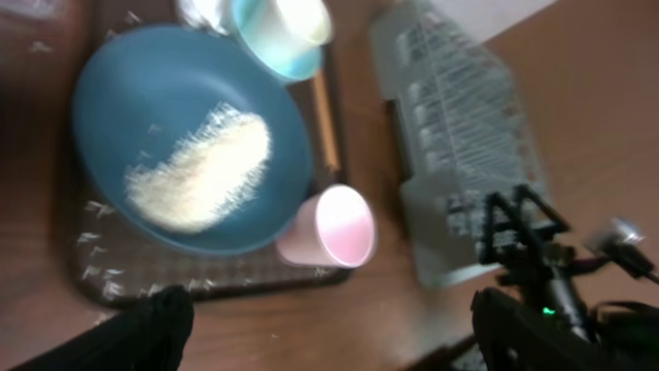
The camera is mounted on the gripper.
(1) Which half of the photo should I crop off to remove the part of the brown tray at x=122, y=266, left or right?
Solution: left
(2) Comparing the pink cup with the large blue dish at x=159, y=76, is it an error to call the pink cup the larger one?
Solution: yes
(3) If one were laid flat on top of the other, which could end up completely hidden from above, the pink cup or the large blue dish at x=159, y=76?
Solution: the pink cup
